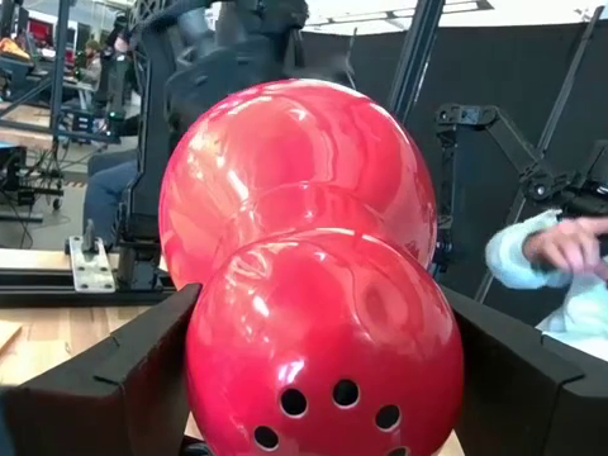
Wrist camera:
Question: Of pixel [571, 48] and pixel [265, 266], which lies nearer to the camera?
Answer: pixel [265, 266]

Question: For this image, determine the depth of the shade located at [252, 367]. Report lengths in cm.
Answer: 6.5

Question: Is the camera more than 90 cm away from pixel [598, 109]?
Answer: yes

Question: need distance pixel [265, 266] to the shade located at [252, 367]
Report lengths in cm.
Answer: 1.7

Question: Report the depth value at pixel [399, 432]. Report lengths in cm.
Answer: 6.6

